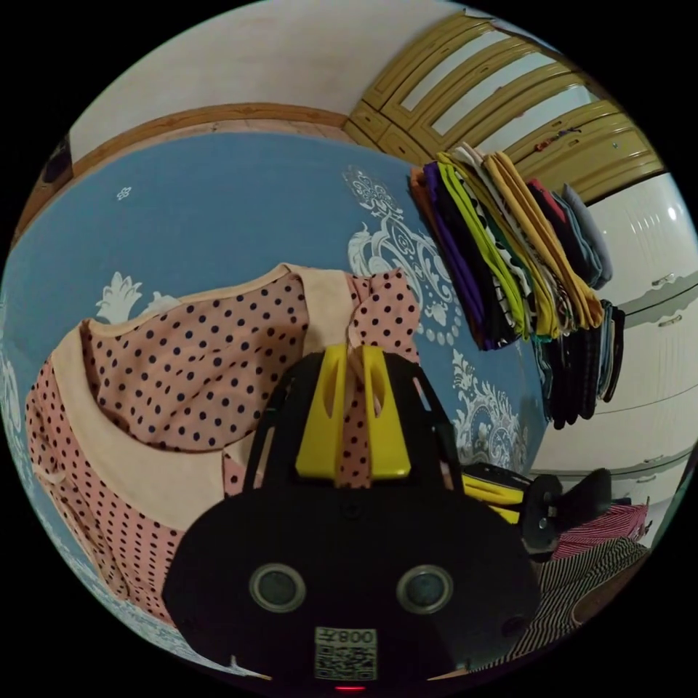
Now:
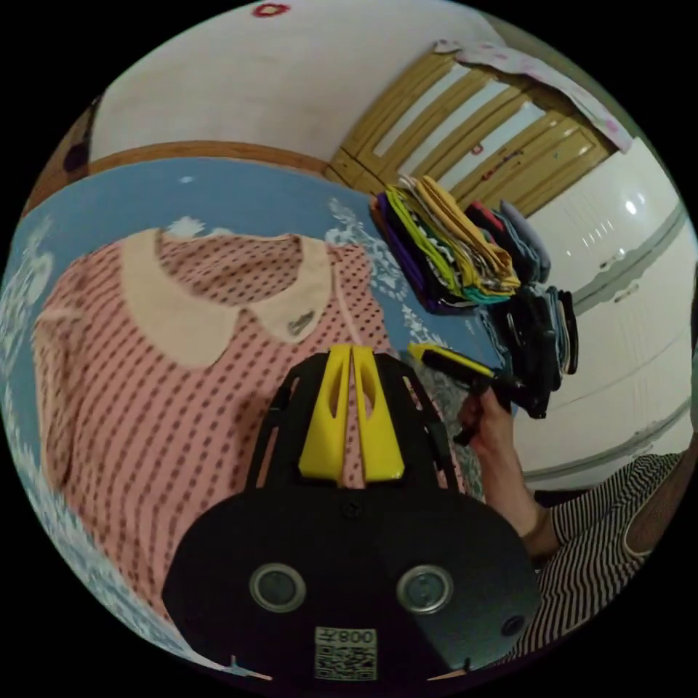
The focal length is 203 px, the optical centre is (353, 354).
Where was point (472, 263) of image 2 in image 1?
[554, 305]
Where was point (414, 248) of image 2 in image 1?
[477, 259]
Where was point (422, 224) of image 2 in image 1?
[491, 223]
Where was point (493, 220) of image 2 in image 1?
[555, 208]
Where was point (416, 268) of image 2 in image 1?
[476, 290]
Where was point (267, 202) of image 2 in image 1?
[248, 199]
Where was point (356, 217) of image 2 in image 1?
[393, 200]
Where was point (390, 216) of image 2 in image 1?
[442, 201]
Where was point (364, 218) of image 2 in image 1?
[403, 200]
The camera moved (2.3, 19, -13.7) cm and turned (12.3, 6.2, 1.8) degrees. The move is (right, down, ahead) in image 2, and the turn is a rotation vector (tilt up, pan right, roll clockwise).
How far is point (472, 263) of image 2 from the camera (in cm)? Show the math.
Same point in image 1: (554, 305)
Lens distortion: too large to triangulate
Estimated depth ≈ 43.1 cm
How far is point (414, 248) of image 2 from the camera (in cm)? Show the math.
Same point in image 1: (477, 259)
Lens distortion: too large to triangulate
Estimated depth ≈ 52.3 cm
